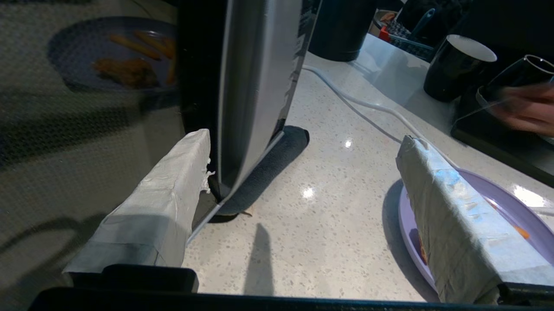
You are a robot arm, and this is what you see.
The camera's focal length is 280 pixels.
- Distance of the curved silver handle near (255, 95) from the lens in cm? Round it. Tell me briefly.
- Looks like 14 centimetres.
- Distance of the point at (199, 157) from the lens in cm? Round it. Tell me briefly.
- Looks like 12 centimetres.
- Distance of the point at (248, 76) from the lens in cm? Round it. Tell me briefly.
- Looks like 14 centimetres.
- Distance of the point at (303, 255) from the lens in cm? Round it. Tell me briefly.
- Looks like 28 centimetres.
